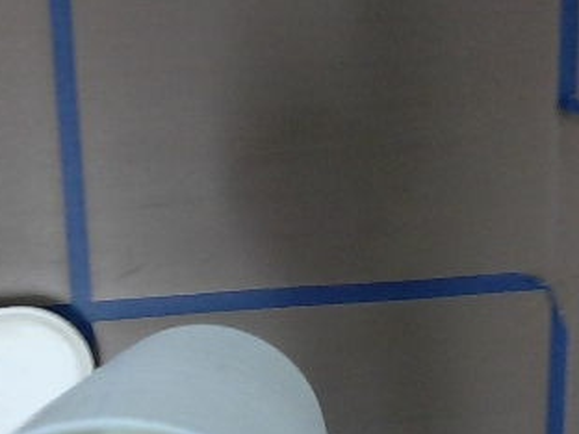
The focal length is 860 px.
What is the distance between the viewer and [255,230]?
422 mm

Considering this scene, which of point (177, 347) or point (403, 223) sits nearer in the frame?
point (177, 347)

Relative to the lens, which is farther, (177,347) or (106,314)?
(106,314)

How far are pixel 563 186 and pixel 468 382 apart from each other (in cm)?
11.2

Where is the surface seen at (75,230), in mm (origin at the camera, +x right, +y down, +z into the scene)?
(-103, 7, 412)

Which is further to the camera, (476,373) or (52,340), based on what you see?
(476,373)

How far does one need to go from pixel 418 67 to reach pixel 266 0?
0.080 metres

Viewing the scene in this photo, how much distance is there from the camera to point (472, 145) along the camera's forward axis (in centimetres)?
42.8

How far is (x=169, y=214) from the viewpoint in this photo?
0.416 metres

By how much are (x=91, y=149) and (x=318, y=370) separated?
0.513 feet

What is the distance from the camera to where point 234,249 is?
0.422 metres

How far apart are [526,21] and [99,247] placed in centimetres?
23.5

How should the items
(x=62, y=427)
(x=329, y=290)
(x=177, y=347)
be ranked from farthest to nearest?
(x=329, y=290) → (x=177, y=347) → (x=62, y=427)

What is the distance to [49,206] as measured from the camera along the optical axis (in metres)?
0.410

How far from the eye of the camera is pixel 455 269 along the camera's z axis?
435mm

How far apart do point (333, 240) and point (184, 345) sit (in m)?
0.239

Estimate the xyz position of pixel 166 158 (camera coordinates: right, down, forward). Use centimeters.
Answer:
(-5.9, -2.8, 41.3)

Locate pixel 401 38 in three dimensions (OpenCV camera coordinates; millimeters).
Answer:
(54, -86, 417)

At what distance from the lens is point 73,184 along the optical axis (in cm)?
40.9

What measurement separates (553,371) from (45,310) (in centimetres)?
26.1

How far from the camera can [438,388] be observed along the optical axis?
0.442 m

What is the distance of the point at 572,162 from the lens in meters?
0.435

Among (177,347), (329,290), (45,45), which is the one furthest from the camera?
(329,290)
